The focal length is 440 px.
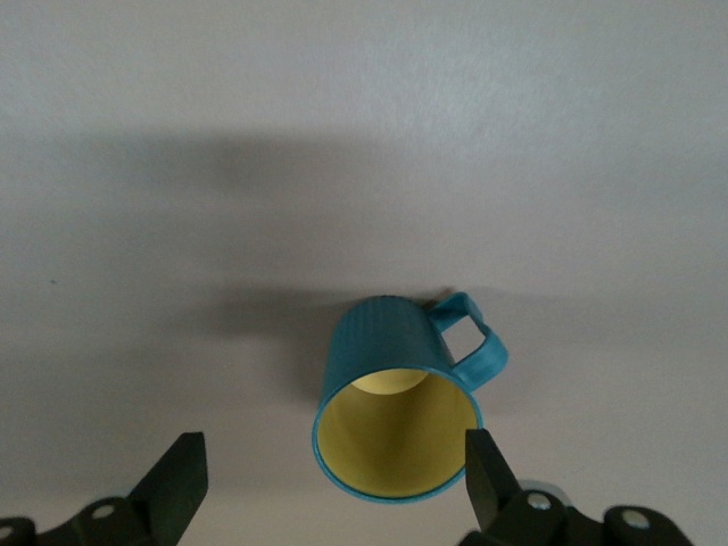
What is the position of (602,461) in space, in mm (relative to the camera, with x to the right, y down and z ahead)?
(182, 144, 337)

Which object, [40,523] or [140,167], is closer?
[140,167]

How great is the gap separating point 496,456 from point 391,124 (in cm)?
19.5

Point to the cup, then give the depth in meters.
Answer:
(393, 398), 0.306 meters

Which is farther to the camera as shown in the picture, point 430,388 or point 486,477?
point 430,388

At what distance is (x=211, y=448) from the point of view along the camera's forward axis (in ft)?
1.09

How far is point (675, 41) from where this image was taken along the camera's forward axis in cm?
24.5

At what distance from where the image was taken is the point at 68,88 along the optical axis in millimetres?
253

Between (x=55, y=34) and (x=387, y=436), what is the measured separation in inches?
11.84

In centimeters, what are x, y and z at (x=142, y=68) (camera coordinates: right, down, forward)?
(-12.8, -11.8, 25.0)

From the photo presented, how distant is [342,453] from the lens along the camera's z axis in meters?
0.24

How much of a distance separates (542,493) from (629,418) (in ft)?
0.89

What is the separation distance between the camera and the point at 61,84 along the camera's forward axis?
0.25m

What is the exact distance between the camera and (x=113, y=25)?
0.797ft

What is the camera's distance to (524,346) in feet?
1.00

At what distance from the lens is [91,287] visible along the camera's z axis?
292 millimetres

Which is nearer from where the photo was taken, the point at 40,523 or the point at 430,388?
the point at 430,388

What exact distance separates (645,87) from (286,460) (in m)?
0.35
